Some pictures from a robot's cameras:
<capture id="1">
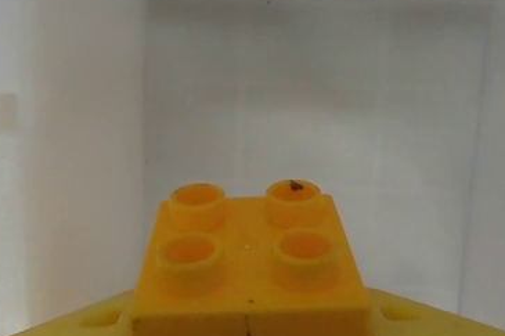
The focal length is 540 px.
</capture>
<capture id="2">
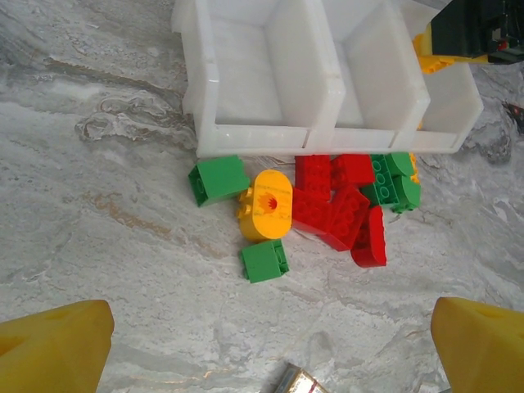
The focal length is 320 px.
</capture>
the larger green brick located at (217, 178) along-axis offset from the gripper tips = 17.8 cm
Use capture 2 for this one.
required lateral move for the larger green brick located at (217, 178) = Left
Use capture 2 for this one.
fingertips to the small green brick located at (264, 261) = 18.2 cm
